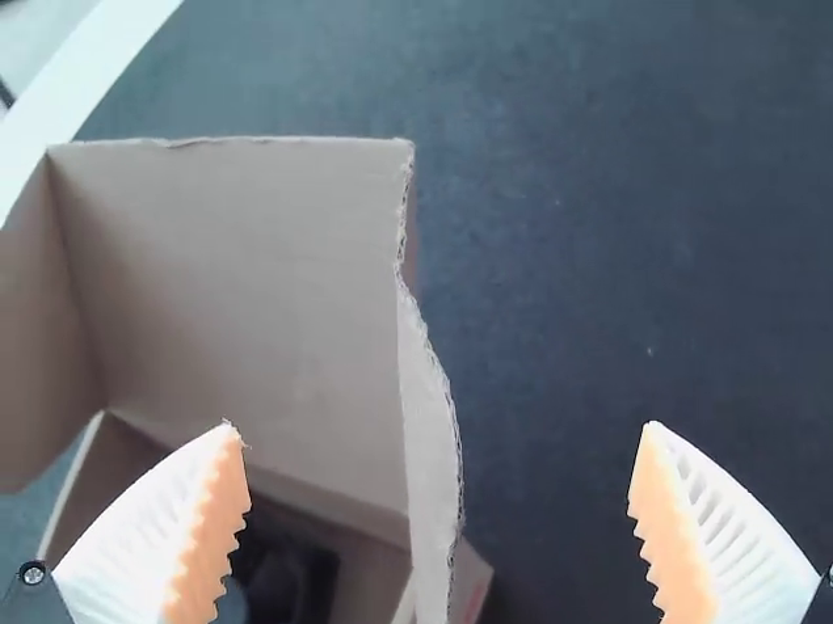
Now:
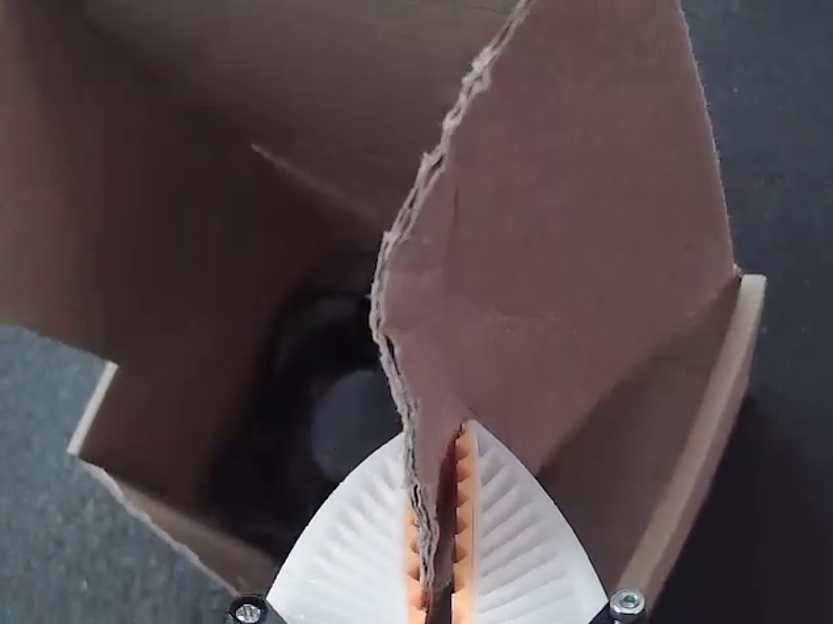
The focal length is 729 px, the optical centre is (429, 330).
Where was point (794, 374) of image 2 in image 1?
[530, 568]
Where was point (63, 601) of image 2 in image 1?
out of view
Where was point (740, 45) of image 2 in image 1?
[512, 269]
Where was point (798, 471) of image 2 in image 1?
out of view
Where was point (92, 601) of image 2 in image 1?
out of view
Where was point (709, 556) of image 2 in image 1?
out of view
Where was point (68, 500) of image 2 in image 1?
out of view
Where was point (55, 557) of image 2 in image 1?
out of view
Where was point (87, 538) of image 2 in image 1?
out of view
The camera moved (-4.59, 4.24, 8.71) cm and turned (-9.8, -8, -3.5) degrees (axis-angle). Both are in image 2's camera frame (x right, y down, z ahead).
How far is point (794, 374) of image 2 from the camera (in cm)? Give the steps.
In image 1: (530, 568)
Lens distortion: too large to triangulate
Estimated depth ≈ 22.7 cm
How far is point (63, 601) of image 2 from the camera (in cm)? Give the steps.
In image 1: out of view, so can't triangulate
Estimated depth ≈ 29.7 cm
